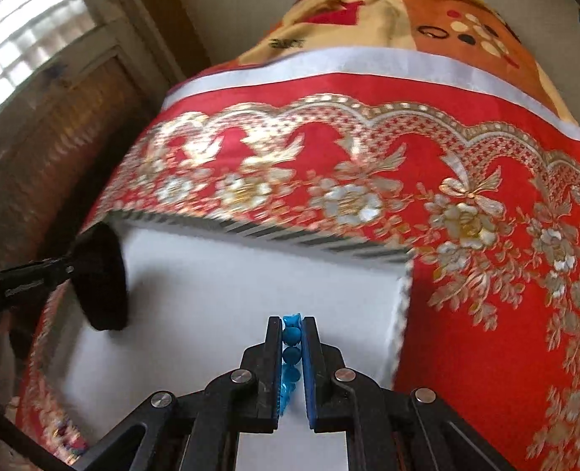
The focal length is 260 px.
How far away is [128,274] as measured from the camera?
0.241m

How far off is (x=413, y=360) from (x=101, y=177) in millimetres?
653

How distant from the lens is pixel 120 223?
0.273 metres

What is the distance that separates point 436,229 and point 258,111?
9.50 inches

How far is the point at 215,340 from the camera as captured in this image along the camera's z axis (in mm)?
178

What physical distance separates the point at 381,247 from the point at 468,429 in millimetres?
121

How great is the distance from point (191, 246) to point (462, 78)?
354mm

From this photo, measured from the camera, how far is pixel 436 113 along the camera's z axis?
0.221 metres

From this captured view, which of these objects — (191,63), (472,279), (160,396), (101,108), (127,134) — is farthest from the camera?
(191,63)

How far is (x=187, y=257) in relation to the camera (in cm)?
23.1

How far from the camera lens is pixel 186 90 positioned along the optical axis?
0.369 metres

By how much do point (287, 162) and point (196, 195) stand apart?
0.110 metres

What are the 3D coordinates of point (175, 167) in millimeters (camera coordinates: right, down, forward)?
(-158, -97, 328)

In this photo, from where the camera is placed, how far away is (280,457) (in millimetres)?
121

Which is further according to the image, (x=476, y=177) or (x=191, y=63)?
(x=191, y=63)

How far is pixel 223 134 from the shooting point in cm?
30.7

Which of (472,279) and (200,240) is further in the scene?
(200,240)

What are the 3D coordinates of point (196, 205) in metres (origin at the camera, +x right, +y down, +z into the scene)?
(-0.103, -0.035, 0.273)

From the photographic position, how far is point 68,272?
152mm

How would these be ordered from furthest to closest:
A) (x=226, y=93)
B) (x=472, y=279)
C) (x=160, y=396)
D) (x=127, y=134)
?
1. (x=127, y=134)
2. (x=226, y=93)
3. (x=472, y=279)
4. (x=160, y=396)

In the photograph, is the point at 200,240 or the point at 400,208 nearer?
the point at 400,208

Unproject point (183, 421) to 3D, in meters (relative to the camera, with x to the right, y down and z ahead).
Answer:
(-0.031, 0.053, 0.056)

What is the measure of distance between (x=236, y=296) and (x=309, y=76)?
0.271m
